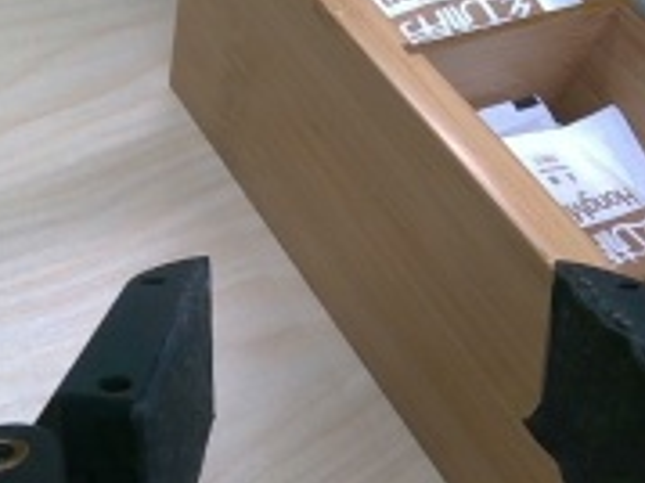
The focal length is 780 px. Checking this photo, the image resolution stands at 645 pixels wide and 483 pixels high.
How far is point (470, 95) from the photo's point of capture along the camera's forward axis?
194 mm

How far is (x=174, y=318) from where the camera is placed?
86mm

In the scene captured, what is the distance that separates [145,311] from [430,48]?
0.111m

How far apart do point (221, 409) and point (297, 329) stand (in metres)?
0.031

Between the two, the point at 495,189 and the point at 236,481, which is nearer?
the point at 495,189

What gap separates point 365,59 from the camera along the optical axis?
0.165 metres

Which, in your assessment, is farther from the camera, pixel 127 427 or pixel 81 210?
pixel 81 210

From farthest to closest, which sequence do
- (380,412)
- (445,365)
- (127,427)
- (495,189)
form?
(380,412)
(445,365)
(495,189)
(127,427)

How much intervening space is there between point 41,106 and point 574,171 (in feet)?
0.504

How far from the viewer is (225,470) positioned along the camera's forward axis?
17.8 centimetres

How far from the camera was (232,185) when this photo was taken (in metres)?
0.233

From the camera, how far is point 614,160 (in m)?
0.202

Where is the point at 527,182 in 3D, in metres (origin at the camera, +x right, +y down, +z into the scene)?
(0.039, -0.011, 0.149)

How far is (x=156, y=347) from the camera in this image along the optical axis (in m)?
0.079

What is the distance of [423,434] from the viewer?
7.48 inches

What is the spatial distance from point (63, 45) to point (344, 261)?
12.5 cm

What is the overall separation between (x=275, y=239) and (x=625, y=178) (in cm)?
9.5

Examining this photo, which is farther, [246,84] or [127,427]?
[246,84]

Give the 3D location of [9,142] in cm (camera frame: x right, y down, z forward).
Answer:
(-8.9, -2.8, 22.4)

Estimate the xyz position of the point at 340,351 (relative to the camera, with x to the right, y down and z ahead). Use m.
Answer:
(0.005, 0.029, 0.205)

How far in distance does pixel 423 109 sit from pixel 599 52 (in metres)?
0.077

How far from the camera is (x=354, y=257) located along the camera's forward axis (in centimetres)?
19.2

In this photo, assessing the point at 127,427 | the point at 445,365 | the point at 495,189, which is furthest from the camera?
the point at 445,365
